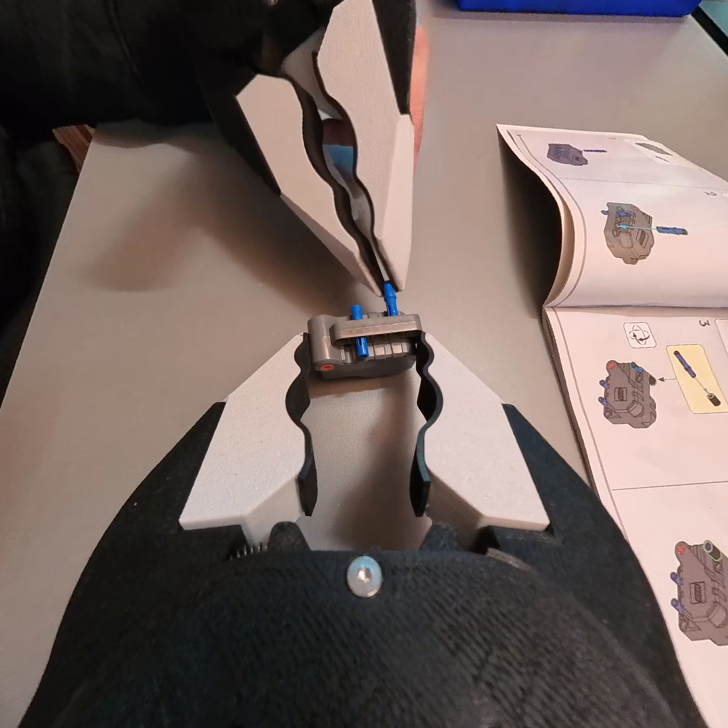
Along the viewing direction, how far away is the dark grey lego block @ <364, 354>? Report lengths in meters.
0.129 meters.

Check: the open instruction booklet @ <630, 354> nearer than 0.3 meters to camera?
Yep.

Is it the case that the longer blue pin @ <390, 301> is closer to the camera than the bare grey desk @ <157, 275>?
Yep.

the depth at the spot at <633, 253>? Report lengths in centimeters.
16.1 centimeters.

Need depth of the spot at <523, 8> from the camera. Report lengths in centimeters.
31.6 centimeters.

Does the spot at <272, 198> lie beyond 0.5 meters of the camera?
Nope.

